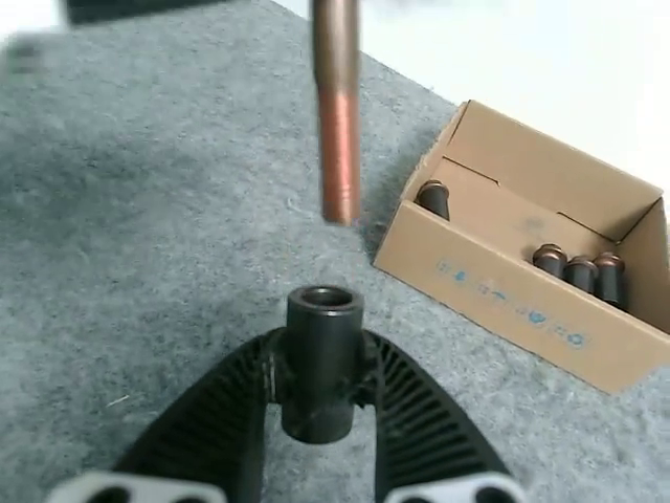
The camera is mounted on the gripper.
Prompt: What depth does the camera see the sleeve at <324, 337> at? Answer in a sentence.
Response: It's roughly 10.7 centimetres from the lens.

Prompt: point <628, 45> or point <243, 420> nearer to camera
Answer in a sentence.
Response: Point <243, 420> sits closer.

Prompt: Find the depth of point <105, 232>. Tell me briefly.
Response: Looks like 24.3 centimetres.

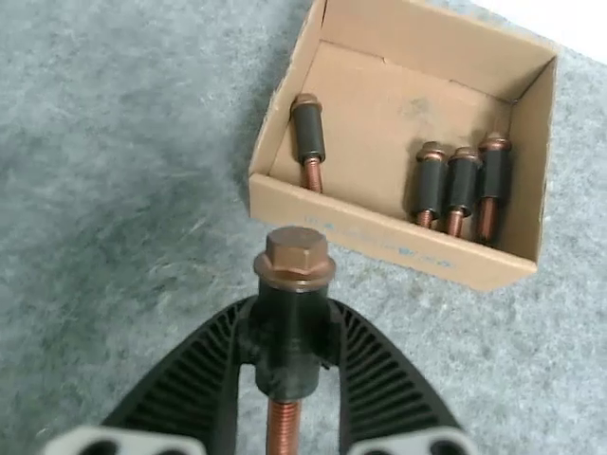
Prompt: What depth does the camera see the cardboard box at <380, 234> at? Answer in a sentence.
Response: It's roughly 22.3 centimetres from the lens.

Prompt: point <370, 120> or the bolt at <295, 259> nearer to camera
Answer in a sentence.
Response: The bolt at <295, 259> sits closer.

Prompt: Find the depth of the grey carpet at <114, 143>. Tell me briefly.
Response: Looks like 26.4 centimetres.

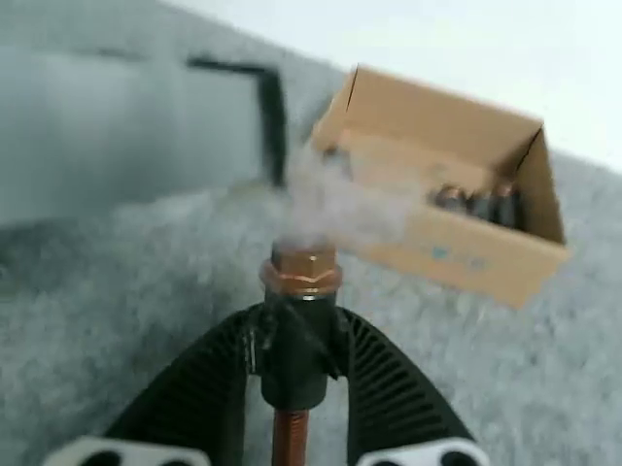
Prompt: What depth does the camera see point <570, 427> at? Answer in a sentence.
Response: It's roughly 21.4 centimetres from the lens.

Prompt: the copper-headed bolt at <301, 274> or point <543, 408> nearer to camera
Answer in a sentence.
Response: The copper-headed bolt at <301, 274> sits closer.

Prompt: Find the depth of point <143, 316>. Tell me briefly.
Response: Looks like 21.3 centimetres.

